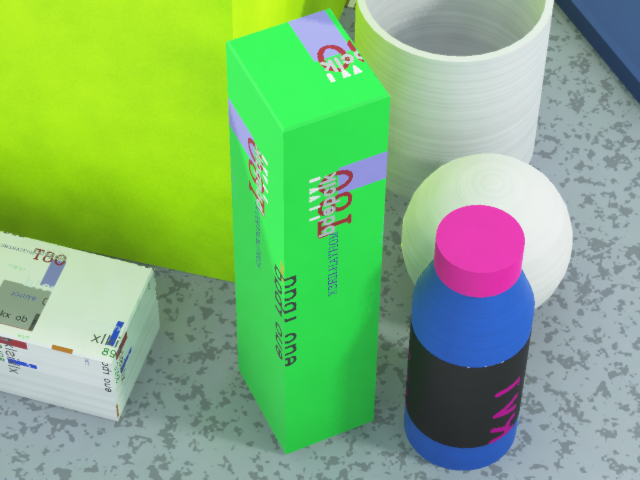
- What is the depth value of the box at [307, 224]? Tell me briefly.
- Estimated at 64.4 cm.
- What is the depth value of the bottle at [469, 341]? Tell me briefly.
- Estimated at 67.8 cm.
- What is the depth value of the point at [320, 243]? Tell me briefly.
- Estimated at 65.5 cm.
